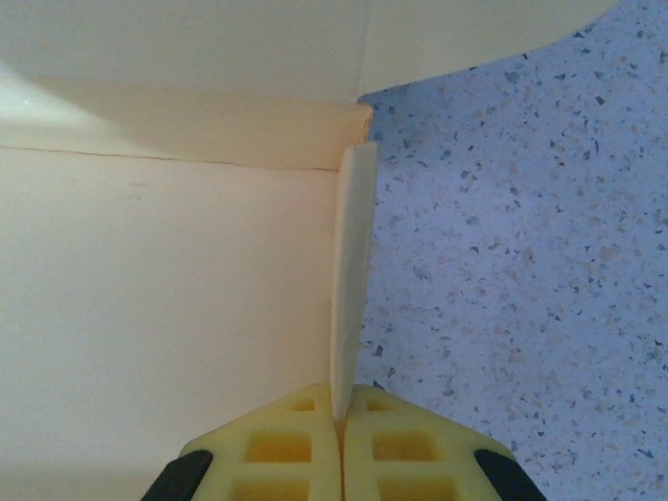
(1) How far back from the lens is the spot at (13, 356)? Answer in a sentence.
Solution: Its depth is about 108 millimeters.
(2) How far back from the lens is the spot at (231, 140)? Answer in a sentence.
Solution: Its depth is about 103 millimeters.
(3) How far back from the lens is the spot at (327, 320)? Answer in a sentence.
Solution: Its depth is about 113 millimeters.
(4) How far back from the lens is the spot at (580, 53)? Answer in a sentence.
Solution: Its depth is about 119 millimeters.
